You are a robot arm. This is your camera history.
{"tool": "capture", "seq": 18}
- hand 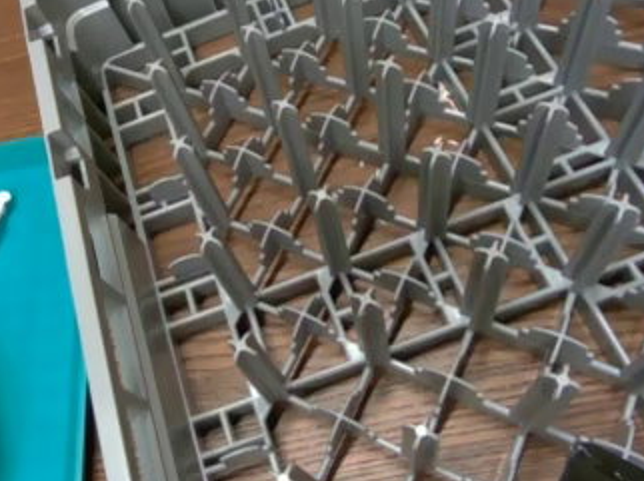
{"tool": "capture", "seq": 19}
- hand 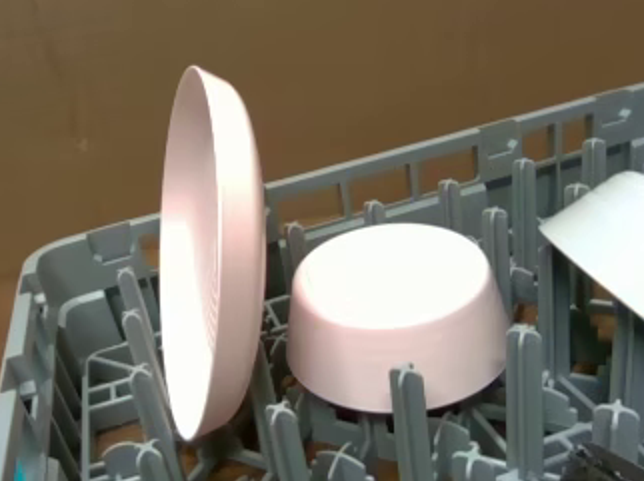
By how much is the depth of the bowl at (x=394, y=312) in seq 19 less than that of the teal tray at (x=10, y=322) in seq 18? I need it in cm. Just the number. 9.4
